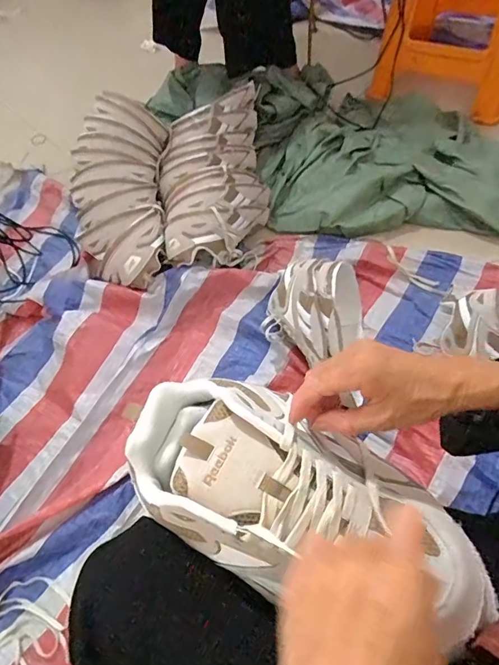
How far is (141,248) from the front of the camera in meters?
0.863

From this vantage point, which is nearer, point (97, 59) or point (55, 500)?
point (55, 500)

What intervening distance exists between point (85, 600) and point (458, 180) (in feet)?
3.295

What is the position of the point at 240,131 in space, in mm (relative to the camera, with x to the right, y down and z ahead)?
(-22, -473, 1014)

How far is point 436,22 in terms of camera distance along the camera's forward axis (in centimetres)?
130.7

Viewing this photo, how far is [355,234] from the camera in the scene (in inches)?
37.94

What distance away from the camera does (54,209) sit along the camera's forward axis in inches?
42.58

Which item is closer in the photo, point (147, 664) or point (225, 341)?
point (147, 664)

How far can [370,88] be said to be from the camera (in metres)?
1.203

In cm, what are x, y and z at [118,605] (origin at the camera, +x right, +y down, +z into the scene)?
(-9.9, 20.6, 32.6)

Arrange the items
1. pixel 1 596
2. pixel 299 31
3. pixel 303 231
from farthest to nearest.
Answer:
pixel 299 31 → pixel 303 231 → pixel 1 596

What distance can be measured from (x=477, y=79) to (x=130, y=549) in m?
1.257

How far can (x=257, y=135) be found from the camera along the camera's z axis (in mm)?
1079

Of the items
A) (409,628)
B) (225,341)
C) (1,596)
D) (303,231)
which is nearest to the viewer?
(409,628)

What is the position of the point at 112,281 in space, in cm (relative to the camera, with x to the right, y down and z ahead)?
(-28.2, -10.6, 88.6)

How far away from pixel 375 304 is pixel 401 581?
28.78 inches

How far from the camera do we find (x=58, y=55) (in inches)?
58.88

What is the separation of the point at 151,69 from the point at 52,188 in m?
0.634

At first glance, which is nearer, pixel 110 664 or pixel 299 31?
pixel 110 664

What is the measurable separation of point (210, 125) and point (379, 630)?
3.200 feet

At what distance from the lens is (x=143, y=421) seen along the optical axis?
362mm

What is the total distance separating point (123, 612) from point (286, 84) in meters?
1.163

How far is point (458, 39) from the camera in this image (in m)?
1.346
